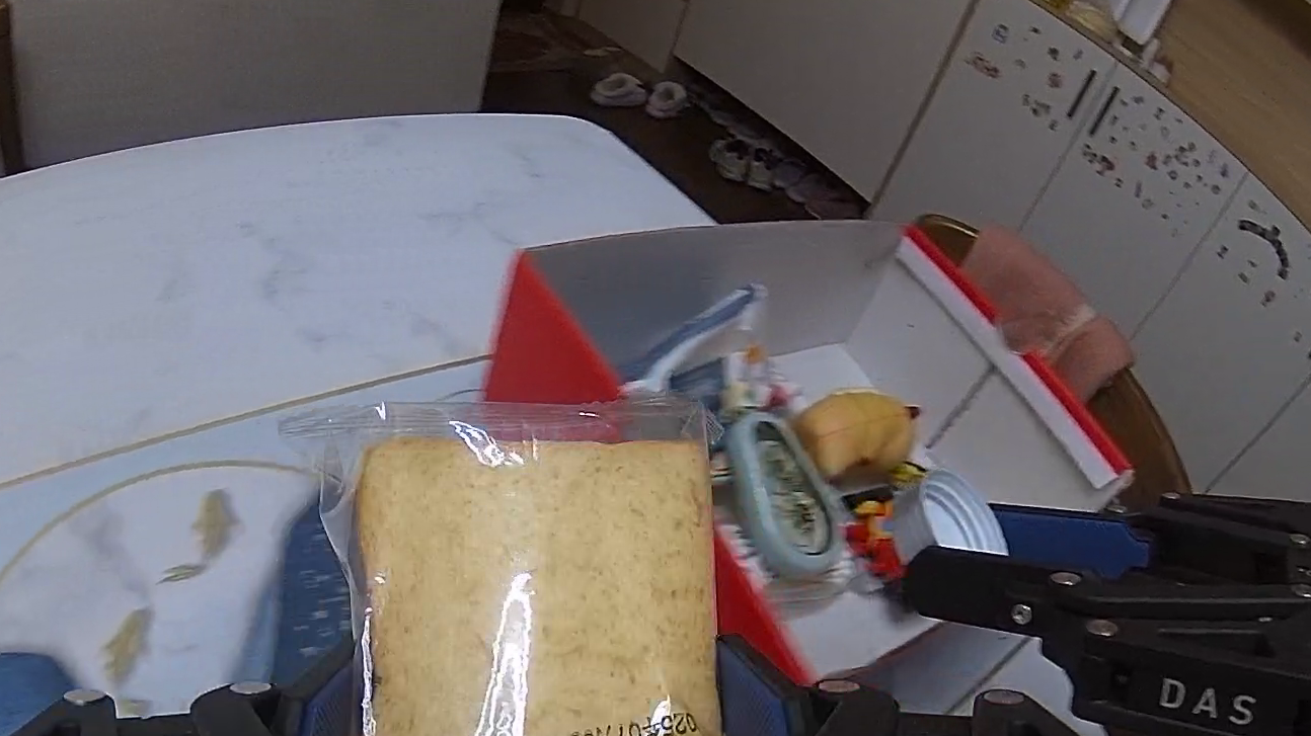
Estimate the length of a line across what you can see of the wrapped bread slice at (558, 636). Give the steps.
Actual size ≈ 7.0 cm
Endpoints: (356, 659), (717, 619)
Apparent size = sqrt((717 - 356)^2 + (659 - 619)^2) = 363 px
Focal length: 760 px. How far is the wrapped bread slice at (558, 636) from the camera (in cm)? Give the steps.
Depth = focal length * actual size / apparent size = 760 * 7.0 / 363 = 14.7 cm
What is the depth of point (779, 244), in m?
0.387
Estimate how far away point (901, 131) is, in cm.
180.5
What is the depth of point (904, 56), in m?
1.693
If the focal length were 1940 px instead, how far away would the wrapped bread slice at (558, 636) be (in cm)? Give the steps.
Depth = focal length * actual size / apparent size = 1940 * 7.0 / 363 = 37.4 cm
